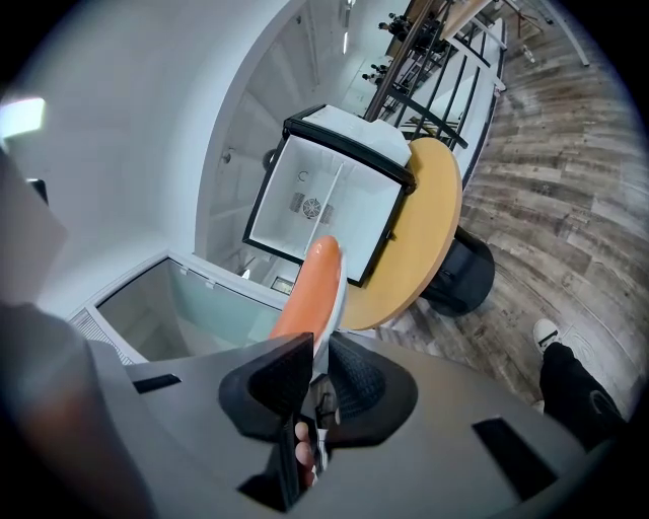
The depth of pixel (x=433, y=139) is 409 mm.
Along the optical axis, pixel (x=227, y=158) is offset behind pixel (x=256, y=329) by 705 mm.
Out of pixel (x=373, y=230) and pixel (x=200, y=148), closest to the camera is pixel (x=373, y=230).
